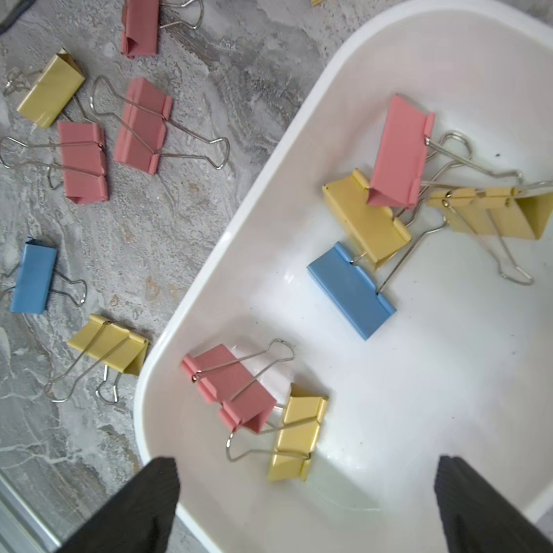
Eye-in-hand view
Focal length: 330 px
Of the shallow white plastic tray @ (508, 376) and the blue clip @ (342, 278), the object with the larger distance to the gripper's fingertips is the shallow white plastic tray.
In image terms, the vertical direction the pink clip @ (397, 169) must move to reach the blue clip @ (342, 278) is down.
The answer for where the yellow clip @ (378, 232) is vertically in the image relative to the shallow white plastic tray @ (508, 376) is up.
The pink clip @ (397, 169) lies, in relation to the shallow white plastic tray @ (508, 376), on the left side of it in the image.
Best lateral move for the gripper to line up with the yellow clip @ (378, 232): right.
